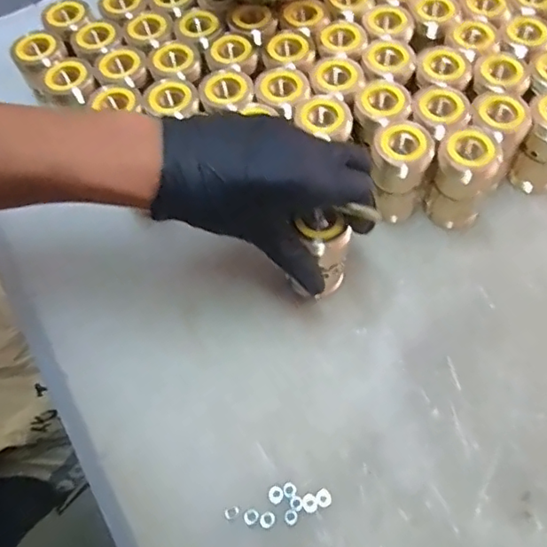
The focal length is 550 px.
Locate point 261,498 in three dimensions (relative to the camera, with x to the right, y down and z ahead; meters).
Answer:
(-0.007, 0.135, 0.337)

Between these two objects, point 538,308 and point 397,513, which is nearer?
point 397,513

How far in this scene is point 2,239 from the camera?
430mm

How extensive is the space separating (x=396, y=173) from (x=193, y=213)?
15.3 cm

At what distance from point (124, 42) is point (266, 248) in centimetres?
23.7

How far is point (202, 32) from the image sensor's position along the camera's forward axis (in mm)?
450

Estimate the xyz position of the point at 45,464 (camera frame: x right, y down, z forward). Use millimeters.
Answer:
(-270, 226, 676)

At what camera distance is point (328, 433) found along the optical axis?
354 millimetres

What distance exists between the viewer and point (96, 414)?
38.4cm

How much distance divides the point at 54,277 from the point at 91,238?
40mm

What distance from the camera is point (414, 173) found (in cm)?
38.0

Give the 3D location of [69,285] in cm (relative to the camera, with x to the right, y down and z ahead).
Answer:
(-15.5, 0.8, 42.8)

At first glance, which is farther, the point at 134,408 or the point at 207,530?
the point at 134,408

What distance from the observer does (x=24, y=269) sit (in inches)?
17.00

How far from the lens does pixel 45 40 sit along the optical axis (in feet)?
1.49

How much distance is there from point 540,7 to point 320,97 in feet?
0.68

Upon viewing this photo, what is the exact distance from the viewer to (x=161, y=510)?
1.131 feet

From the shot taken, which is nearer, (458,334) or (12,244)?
(458,334)

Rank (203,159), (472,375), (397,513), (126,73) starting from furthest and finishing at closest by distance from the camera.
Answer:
1. (126,73)
2. (472,375)
3. (397,513)
4. (203,159)

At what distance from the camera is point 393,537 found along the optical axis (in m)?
0.32

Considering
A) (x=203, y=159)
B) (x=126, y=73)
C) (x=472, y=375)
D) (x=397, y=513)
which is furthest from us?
(x=126, y=73)

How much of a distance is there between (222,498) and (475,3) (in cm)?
42.6

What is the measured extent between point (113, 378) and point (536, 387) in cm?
28.8
